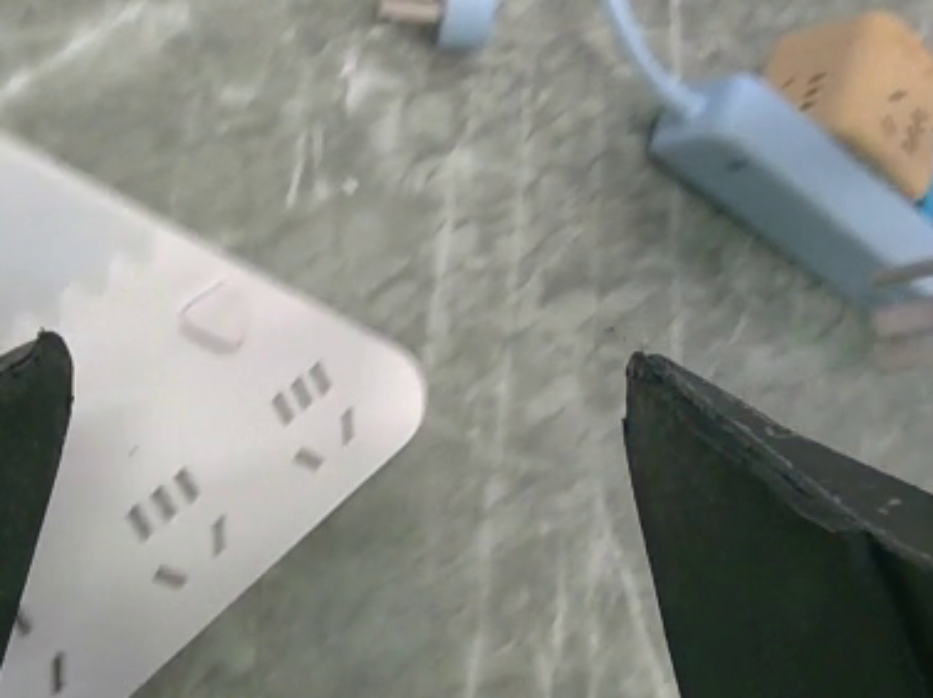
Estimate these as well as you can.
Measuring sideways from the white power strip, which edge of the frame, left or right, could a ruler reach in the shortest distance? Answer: left
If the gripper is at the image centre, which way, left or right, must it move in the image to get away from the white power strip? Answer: right
